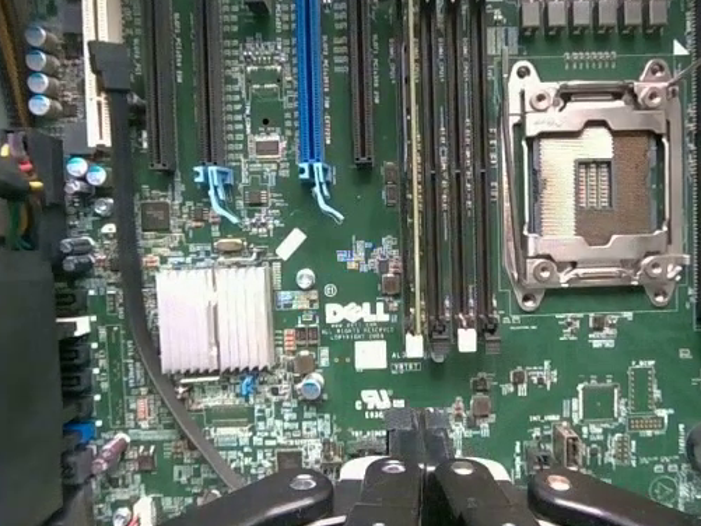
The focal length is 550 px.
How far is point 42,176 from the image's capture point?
21.8cm

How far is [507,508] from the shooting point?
0.091 metres

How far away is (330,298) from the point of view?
23.2 cm

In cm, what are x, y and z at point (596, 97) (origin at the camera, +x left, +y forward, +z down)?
(-10.1, 21.9, -6.8)

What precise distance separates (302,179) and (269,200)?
2.1 centimetres

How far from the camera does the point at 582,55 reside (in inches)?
8.71

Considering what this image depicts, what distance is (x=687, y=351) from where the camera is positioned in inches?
8.89

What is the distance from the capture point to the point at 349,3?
0.720 ft

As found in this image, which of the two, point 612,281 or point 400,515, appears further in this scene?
point 612,281

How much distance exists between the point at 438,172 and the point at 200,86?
0.102m

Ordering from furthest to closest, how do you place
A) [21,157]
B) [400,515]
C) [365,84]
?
1. [365,84]
2. [21,157]
3. [400,515]

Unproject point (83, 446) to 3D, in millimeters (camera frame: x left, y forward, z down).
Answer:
(111, 237, 77)

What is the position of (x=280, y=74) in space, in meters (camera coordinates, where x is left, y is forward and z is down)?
(0.029, 0.229, -0.078)

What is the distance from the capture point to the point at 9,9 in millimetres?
219

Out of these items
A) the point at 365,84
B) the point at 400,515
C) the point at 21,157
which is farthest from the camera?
the point at 365,84

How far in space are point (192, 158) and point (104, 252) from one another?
54mm

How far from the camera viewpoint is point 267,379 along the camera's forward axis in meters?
0.235

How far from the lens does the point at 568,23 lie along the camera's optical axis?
219 mm

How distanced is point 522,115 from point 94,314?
0.197 metres

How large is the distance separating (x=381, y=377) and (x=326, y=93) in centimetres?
12.1

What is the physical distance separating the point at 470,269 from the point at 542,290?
0.032m

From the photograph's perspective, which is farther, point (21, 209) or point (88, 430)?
point (88, 430)

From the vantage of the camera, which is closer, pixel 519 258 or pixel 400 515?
pixel 400 515
